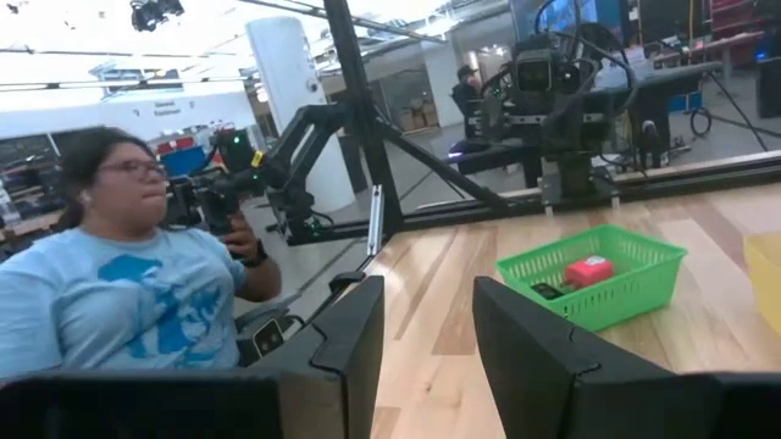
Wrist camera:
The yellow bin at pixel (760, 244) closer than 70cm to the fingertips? Yes
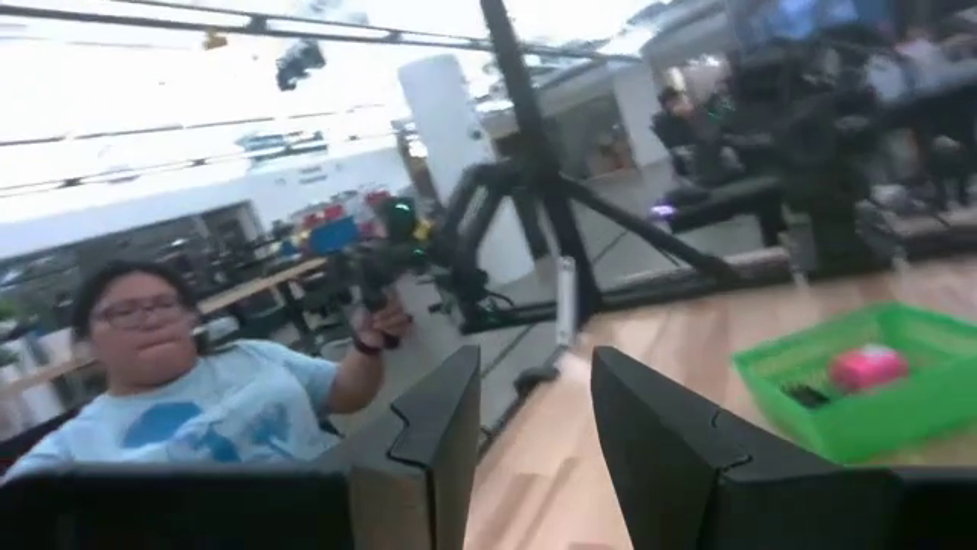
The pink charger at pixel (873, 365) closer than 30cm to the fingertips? No
